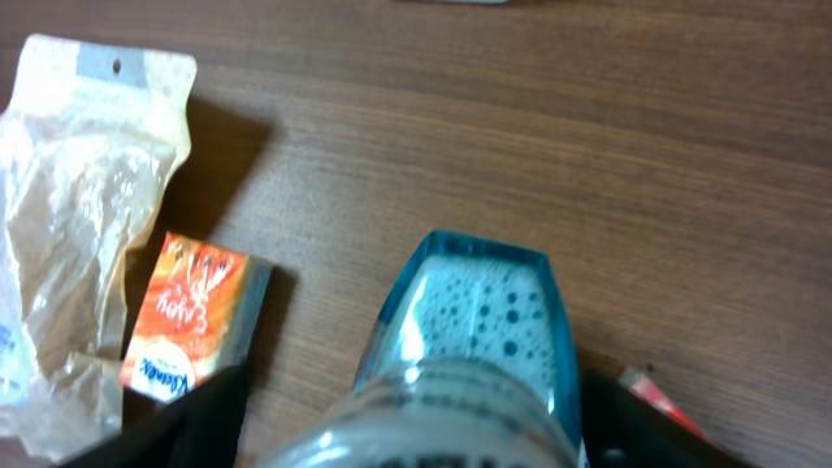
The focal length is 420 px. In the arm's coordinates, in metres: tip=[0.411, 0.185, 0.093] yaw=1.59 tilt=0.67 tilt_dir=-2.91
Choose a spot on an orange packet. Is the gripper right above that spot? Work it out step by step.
Orange packet: at (209, 280)
Spot straight below the gripper: (448, 358)
Error right in the picture: about -0.107 m
Error up in the picture: about 0.033 m
Picture right, in the arm's axes = (cos(yaw), sin(yaw)) = (cos(1.59), sin(1.59)) = (-0.019, 1.000)
Picture up, in the arm's axes = (-sin(yaw), cos(yaw)) = (-1.000, -0.019)
Move = error right * picture right + error up * picture up = -0.107 * (-0.019, 1.000) + 0.033 * (-1.000, -0.019) = (-0.031, -0.108) m
Target = tip + move = (0.411, 0.185) + (-0.031, -0.108) = (0.380, 0.077) m
Length of the move = sqrt((-0.031)^2 + (-0.108)^2) = 0.112 m
Lined up (within 0.02 m)? 0.112 >= 0.02, so no
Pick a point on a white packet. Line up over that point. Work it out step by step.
White packet: at (94, 125)
Spot straight below the gripper: (448, 358)
Error right in the picture: about -0.194 m
Error up in the picture: about 0.121 m
Picture right, in the arm's axes = (cos(yaw), sin(yaw)) = (cos(1.59), sin(1.59)) = (-0.019, 1.000)
Picture up, in the arm's axes = (-sin(yaw), cos(yaw)) = (-1.000, -0.019)
Move = error right * picture right + error up * picture up = -0.194 * (-0.019, 1.000) + 0.121 * (-1.000, -0.019) = (-0.117, -0.196) m
Target = tip + move = (0.411, 0.185) + (-0.117, -0.196) = (0.294, -0.011) m
Length of the move = sqrt((-0.117)^2 + (-0.196)^2) = 0.228 m
Already lined up (within 0.02 m)? 0.228 >= 0.02, so no
